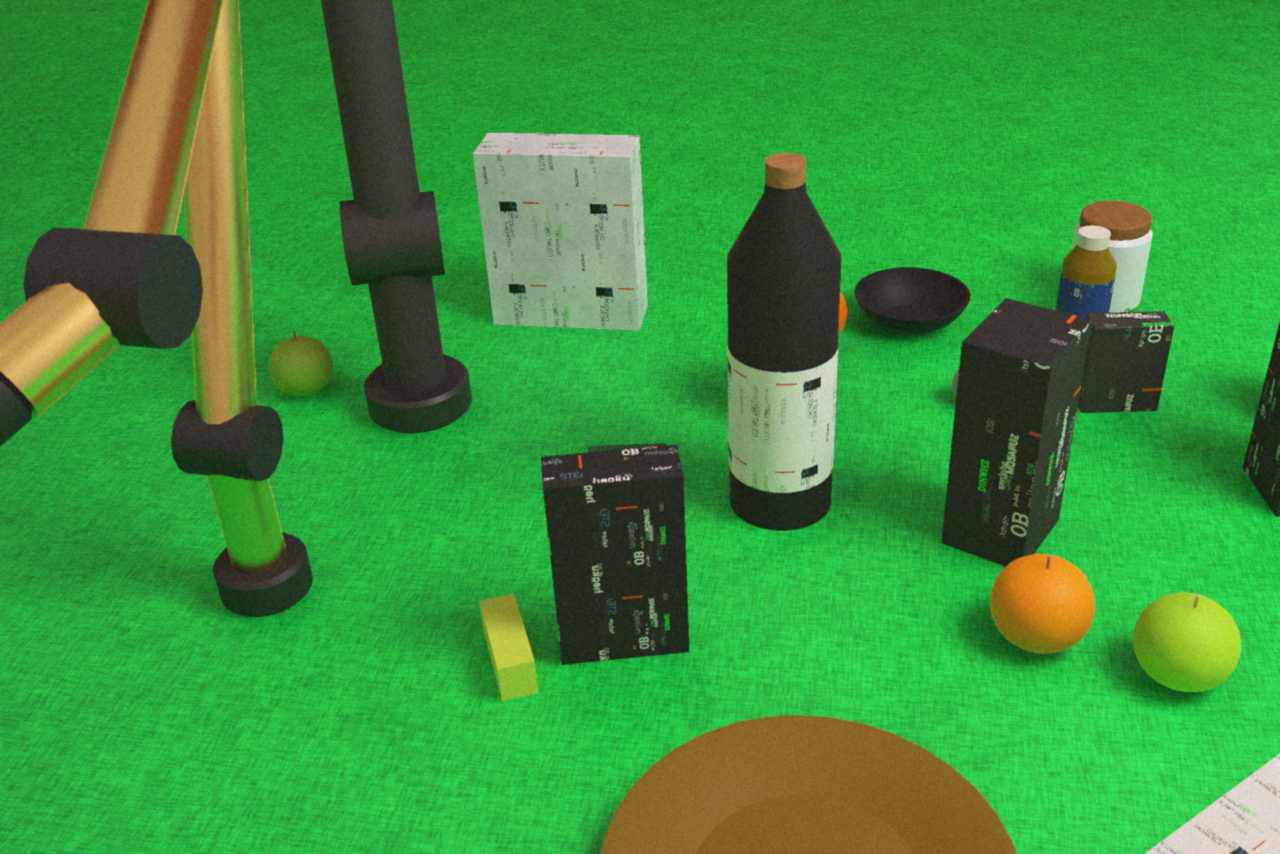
Which has the larger depth value, the bottle located at (1087, 274) or point (1253, 774)? Answer in a sentence.
The bottle located at (1087, 274) is the more distant one.
Find the distance between the block located at (508, 647) and the box located at (1013, 430). Report lengths in m. Tell me briefly.
approx 0.41 m
How far would I have to move to get from point (614, 78) to the bottle located at (1087, 274) in a straight line? Report lengths in m. Tell me briefly.
Close to 1.01 m.
Estimate how far from the lens the box located at (1013, 430) is. Report lengths in m. Tell me briefly.
Roughly 0.98 m.
closest to cam between point (387, 476) and the block located at (508, 647)? Tell me briefly.
The block located at (508, 647), I think.
Estimate the distance that separates point (329, 776) and point (387, 476). Report lengths in m. Tell me briefly.
Estimated: 0.35 m.
When you look at this photo, can you tell me which of the two, point (410, 87) or point (329, 776), is positioned farther away from the camera that took it? Tell me briefly.
point (410, 87)
Is it the case that point (571, 234) lies farther from the camera than point (614, 78)?
no
